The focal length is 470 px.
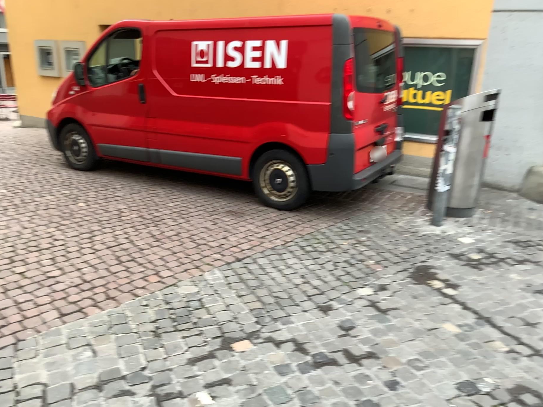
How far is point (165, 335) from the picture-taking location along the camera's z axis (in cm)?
261

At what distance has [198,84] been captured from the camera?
4937mm

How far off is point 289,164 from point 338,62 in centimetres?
107

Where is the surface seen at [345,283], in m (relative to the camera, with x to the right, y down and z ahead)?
(0.52, 0.57, 3.34)

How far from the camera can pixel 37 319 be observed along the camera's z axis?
2.71 m

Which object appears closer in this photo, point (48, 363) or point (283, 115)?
point (48, 363)

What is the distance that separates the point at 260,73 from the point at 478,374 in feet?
10.7

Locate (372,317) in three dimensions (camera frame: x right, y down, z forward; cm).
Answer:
(62, 70, 290)

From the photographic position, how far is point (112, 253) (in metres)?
3.69

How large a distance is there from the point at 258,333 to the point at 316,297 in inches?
23.3

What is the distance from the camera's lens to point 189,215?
4634 millimetres

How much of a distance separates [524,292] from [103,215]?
367 centimetres

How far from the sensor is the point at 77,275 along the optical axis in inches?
130

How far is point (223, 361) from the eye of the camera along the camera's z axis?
2.40 metres

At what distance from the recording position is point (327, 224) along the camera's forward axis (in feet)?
15.0

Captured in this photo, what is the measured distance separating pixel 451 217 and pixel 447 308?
2.03 m

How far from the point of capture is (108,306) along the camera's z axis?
9.50 ft

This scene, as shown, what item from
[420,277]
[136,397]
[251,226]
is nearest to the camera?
[136,397]

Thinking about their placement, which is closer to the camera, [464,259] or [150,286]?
[150,286]

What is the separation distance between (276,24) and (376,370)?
3252 mm

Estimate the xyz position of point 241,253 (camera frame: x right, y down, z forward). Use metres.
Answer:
(-0.25, 0.40, 3.81)

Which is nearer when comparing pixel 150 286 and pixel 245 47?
pixel 150 286

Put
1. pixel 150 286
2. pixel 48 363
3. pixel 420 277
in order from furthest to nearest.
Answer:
pixel 420 277 > pixel 150 286 > pixel 48 363
